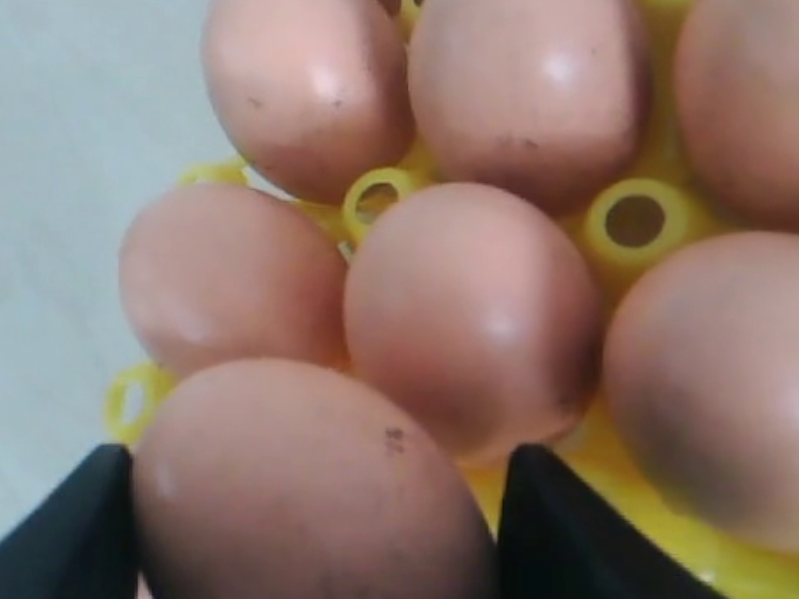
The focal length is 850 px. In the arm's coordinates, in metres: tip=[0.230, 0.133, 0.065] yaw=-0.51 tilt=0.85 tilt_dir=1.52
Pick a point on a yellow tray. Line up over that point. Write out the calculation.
Yellow tray: pixel (764, 594)
Where the gripper would land: (324, 531)
Offset right in the picture ≈ 0.054 m
Offset up in the picture ≈ -0.006 m
Picture right, in the arm's axes = (cos(yaw), sin(yaw)) = (cos(-0.51), sin(-0.51)) = (0.873, -0.488)
Picture up, in the arm's axes = (-sin(yaw), cos(yaw)) = (0.488, 0.873)
Move = offset right * picture right + offset up * picture up = 0.054 * (0.873, -0.488) + (-0.006) * (0.488, 0.873) = (0.044, -0.032) m
Target = tip + move = (0.230, 0.133) + (0.044, -0.032) = (0.274, 0.101) m
Length of the move = sqrt(0.044^2 + (-0.032)^2) = 0.054 m
Already lined up (within 0.02 m)? 0.054 >= 0.02, so no
